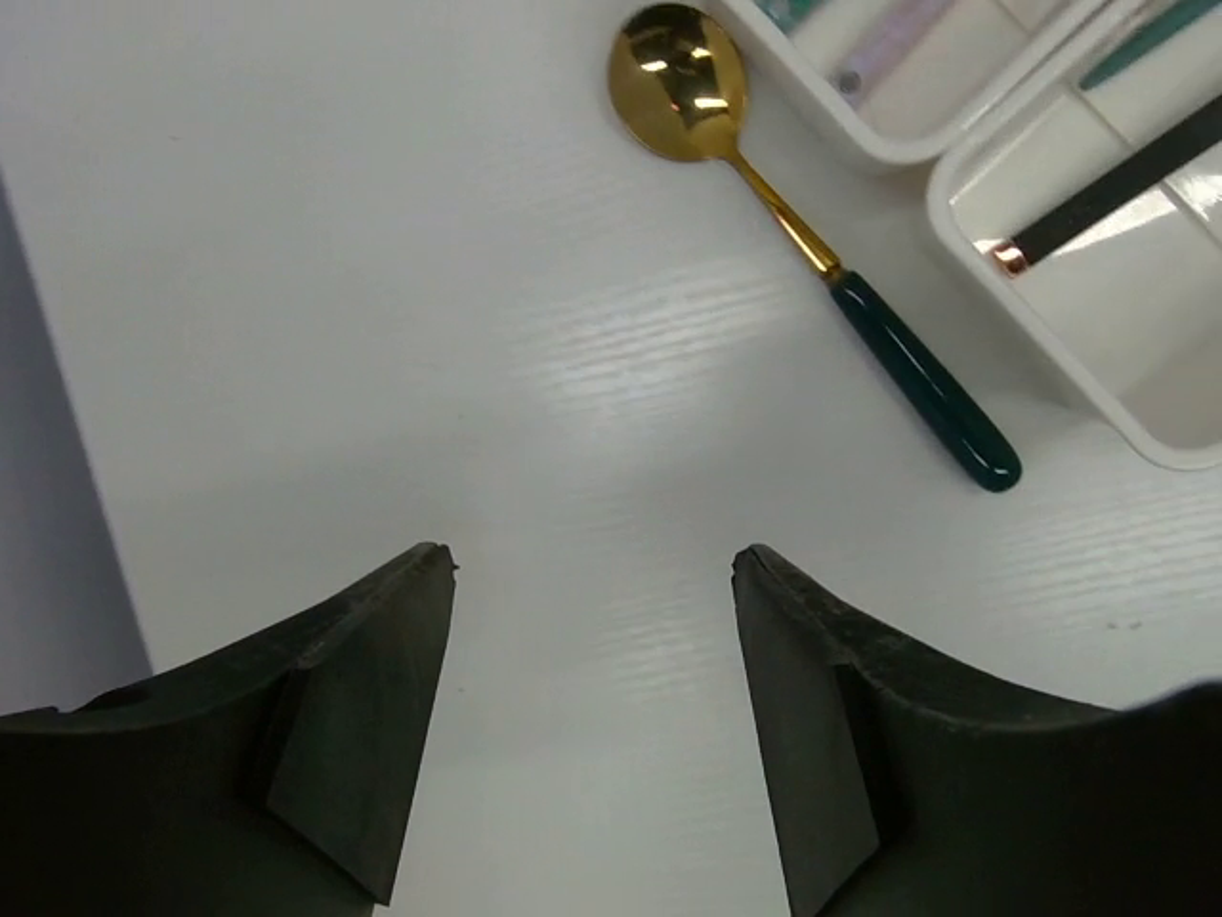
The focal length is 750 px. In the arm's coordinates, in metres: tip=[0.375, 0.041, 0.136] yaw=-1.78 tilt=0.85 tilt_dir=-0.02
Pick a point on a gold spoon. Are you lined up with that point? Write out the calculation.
Gold spoon: at (804, 230)
Spot straight below the gripper: (669, 495)
Gap right in the picture ~ 0.045 m
Gap up in the picture ~ 0.086 m
Picture right, in the arm's axes = (cos(yaw), sin(yaw)) = (cos(-1.78), sin(-1.78)) = (-0.208, -0.978)
Picture up, in the arm's axes = (-sin(yaw), cos(yaw)) = (0.978, -0.208)
Move = gap right * picture right + gap up * picture up = 0.045 * (-0.208, -0.978) + 0.086 * (0.978, -0.208) = (0.075, -0.062) m
New position = tip + move = (0.375, 0.041) + (0.075, -0.062) = (0.450, -0.021) m
Length of the move = sqrt(0.075**2 + (-0.062)**2) = 0.097 m
Lined up (within 0.02 m)? 0.097 >= 0.02, so no
